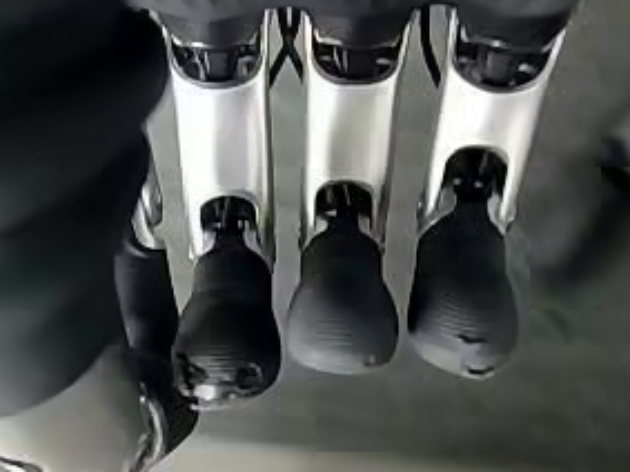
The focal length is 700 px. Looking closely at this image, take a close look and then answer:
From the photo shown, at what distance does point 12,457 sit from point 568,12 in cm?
9.1

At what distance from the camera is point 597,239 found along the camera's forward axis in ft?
1.887

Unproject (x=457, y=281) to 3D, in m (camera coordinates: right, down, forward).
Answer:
(0.025, 0.008, 0.124)

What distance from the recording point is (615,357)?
1.868ft

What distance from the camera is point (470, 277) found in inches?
4.88

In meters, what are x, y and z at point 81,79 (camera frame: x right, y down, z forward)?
(-0.021, -0.014, 0.063)

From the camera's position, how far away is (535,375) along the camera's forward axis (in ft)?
1.921

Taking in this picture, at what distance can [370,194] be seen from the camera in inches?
5.86

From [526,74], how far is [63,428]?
9.6cm

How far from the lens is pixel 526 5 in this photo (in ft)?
0.292

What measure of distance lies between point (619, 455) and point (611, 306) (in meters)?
0.122

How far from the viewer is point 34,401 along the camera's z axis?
0.074 meters

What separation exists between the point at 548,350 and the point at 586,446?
85 millimetres

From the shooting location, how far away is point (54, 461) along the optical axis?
3.26 inches

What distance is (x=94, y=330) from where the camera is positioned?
0.249 feet

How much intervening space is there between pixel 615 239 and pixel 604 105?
0.106 metres

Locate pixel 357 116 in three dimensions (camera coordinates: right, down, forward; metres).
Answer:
(0.008, -0.023, 0.142)
